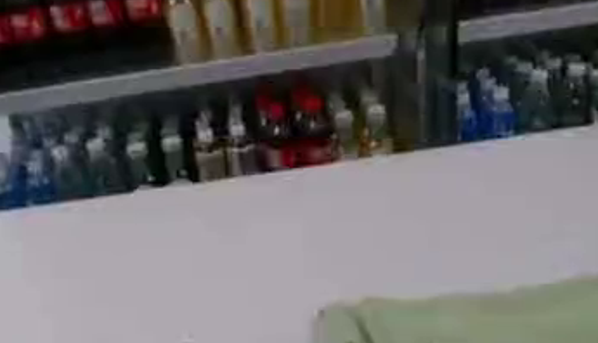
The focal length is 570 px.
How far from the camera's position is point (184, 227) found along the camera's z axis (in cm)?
39.9

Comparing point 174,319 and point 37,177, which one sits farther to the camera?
point 37,177

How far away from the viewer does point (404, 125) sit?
120.1cm

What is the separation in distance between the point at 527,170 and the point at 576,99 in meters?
0.928

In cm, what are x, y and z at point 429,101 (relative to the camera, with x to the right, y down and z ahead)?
(25.1, -13.4, 113.7)

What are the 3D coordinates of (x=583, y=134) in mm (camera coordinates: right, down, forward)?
(225, -29, 465)

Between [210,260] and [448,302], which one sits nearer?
[448,302]

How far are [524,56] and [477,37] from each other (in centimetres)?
27.0

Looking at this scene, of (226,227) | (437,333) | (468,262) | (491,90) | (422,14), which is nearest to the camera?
(437,333)

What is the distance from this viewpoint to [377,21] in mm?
1145

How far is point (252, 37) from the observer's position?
1.134m

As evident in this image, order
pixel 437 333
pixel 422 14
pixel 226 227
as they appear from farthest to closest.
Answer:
pixel 422 14 → pixel 226 227 → pixel 437 333

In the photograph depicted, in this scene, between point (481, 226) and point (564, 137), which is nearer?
point (481, 226)

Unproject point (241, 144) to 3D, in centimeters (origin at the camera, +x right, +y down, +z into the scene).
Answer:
(-12.0, -5.3, 119.1)

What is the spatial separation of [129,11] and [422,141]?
2.041 ft

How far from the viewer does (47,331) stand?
0.310 meters

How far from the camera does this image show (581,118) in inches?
49.41

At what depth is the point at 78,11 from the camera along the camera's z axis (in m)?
1.073

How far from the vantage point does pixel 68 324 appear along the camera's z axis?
0.313 meters

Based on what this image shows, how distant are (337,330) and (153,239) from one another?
160 mm

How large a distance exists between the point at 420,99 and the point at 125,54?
58.3 centimetres

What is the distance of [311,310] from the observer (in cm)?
30.4

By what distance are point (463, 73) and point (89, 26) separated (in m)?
0.832
